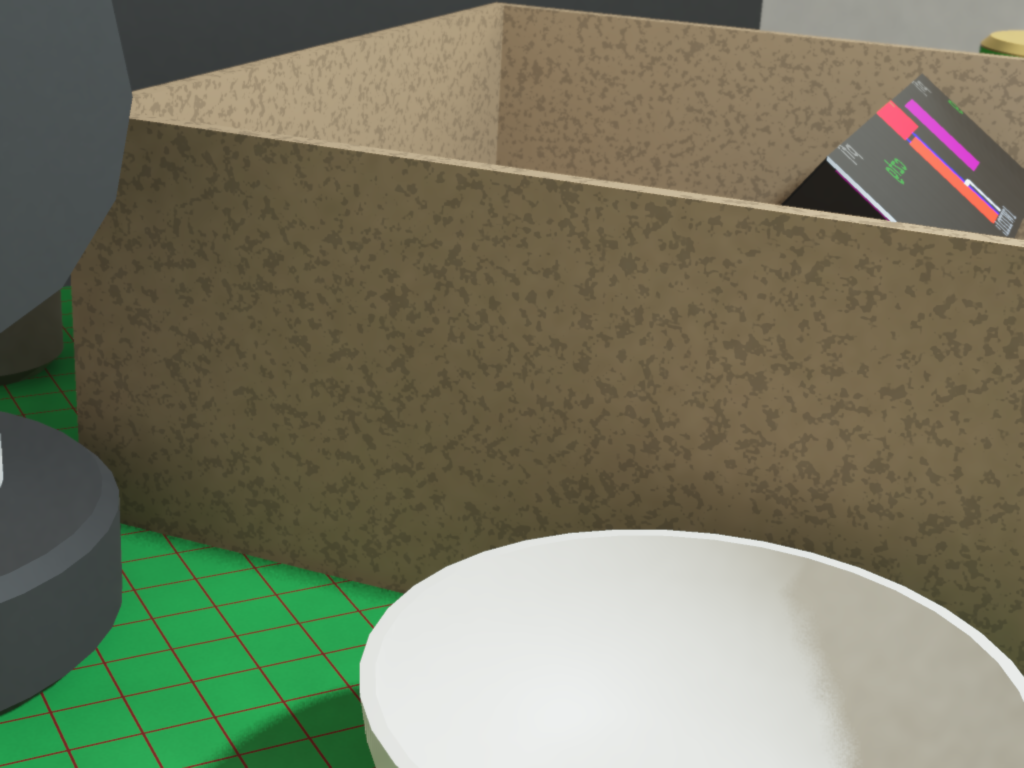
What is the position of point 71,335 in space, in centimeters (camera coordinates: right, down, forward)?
(-17.1, -1.9, 61.4)

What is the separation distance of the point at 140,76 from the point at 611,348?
56.9 centimetres

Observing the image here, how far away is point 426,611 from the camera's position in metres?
0.339

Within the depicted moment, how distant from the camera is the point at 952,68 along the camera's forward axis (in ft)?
2.028

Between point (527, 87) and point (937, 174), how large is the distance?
230mm

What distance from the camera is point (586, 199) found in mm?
376

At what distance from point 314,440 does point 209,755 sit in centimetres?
10.0

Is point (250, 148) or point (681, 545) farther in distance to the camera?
point (250, 148)

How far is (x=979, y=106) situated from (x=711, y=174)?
0.112 m

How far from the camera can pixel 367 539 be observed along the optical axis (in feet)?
1.414

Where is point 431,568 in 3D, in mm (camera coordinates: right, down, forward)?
(-22, 50, 426)

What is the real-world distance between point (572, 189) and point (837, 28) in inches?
105.89

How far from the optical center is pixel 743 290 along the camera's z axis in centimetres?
36.8

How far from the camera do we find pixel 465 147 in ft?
2.195

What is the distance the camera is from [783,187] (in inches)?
25.91

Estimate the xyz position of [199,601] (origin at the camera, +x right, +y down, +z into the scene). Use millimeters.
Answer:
(-83, 58, 422)

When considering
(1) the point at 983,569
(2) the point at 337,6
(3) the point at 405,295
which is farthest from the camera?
(2) the point at 337,6

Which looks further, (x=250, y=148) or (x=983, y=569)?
(x=250, y=148)

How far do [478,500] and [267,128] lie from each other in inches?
6.61

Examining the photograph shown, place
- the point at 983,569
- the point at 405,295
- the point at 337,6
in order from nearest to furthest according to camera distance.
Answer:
the point at 983,569 → the point at 405,295 → the point at 337,6

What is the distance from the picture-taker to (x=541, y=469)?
1.324 ft

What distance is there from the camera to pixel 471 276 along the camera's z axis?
0.394 m
